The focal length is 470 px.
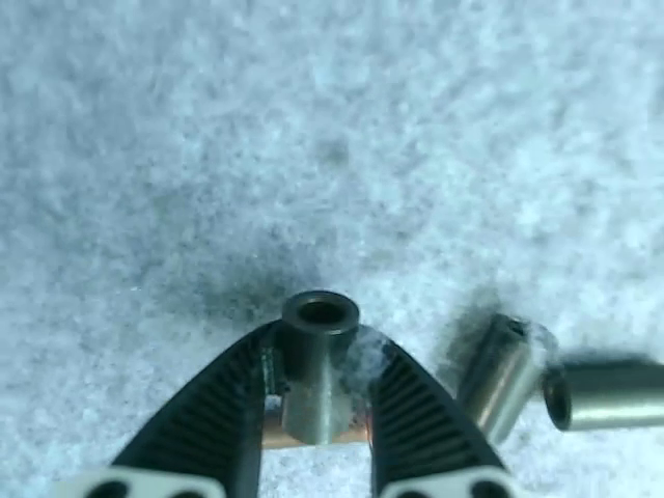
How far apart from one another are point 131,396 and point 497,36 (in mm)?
140

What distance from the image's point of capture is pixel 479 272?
129 mm

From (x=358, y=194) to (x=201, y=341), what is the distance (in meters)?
0.062

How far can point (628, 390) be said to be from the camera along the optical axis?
13.1cm

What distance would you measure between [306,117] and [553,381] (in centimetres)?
10.4

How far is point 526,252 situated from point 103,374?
0.413 ft

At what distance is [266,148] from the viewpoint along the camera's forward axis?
0.373ft

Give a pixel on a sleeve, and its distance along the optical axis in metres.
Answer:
[321, 312], 0.113 metres

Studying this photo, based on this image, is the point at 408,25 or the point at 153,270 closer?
the point at 408,25

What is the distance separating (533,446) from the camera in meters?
0.155

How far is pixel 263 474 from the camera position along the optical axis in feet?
0.512

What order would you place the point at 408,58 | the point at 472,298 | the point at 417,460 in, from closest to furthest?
the point at 417,460 → the point at 408,58 → the point at 472,298

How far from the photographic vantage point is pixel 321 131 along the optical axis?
11.2 centimetres

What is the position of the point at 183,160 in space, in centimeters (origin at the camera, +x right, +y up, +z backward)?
(-3.9, 2.2, -11.4)

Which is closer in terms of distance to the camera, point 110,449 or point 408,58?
point 408,58

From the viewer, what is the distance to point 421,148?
0.376ft

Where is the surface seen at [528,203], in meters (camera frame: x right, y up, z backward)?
(0.048, 0.012, -0.121)

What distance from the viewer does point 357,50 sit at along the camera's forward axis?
0.105m
